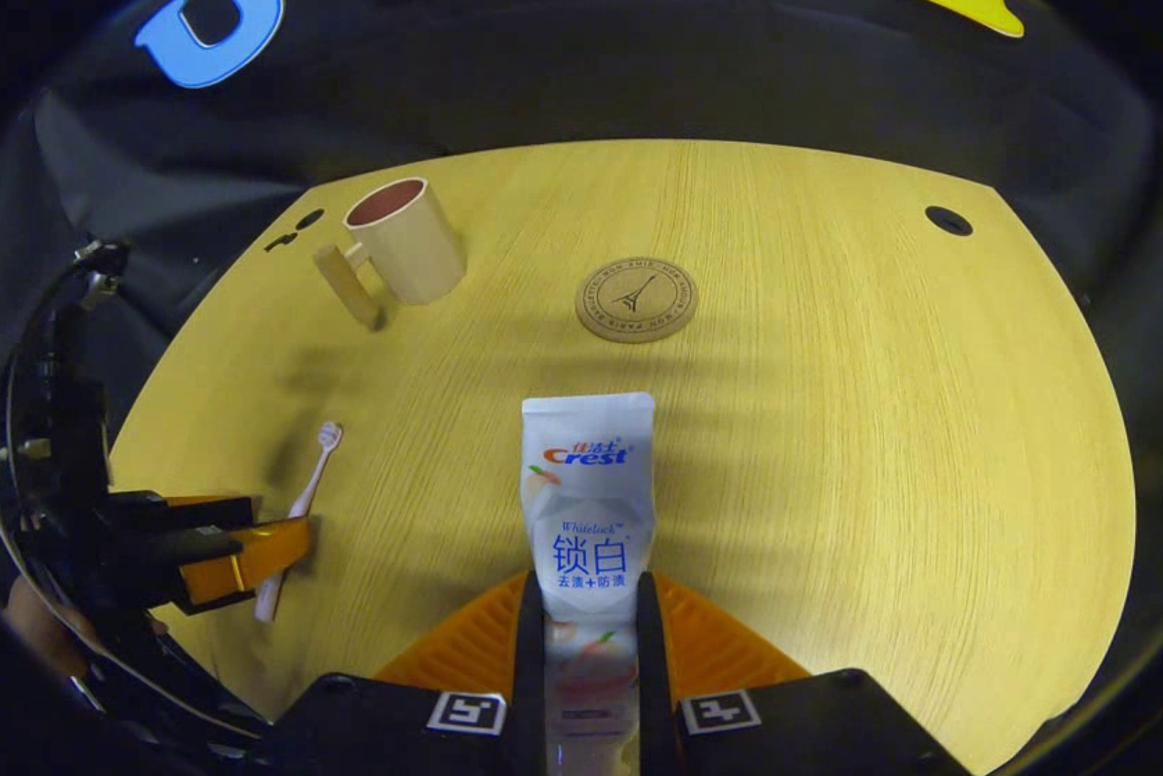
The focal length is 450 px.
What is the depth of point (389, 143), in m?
0.55
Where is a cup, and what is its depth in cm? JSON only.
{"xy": [396, 221], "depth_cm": 29.4}
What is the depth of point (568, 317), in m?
0.32
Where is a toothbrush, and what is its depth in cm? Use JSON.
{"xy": [328, 429], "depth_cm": 28.7}
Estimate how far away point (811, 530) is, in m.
0.20
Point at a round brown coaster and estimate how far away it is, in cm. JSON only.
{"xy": [636, 294], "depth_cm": 32.1}
